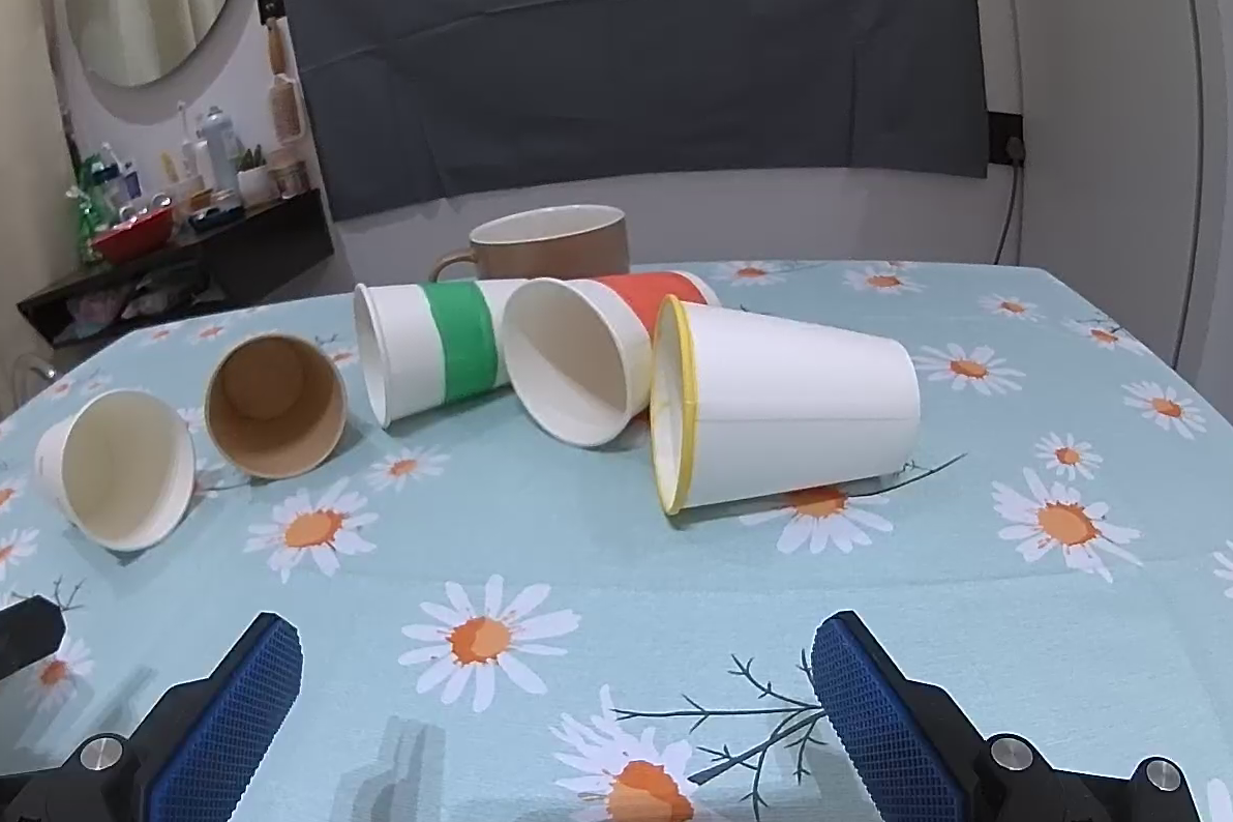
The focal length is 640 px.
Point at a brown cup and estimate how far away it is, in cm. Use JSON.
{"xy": [564, 239], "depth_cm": 34.5}
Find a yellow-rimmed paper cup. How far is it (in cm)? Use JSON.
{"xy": [759, 403], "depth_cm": 19.1}
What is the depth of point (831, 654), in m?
0.10
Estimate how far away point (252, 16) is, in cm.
91.0
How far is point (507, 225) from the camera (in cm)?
41.0
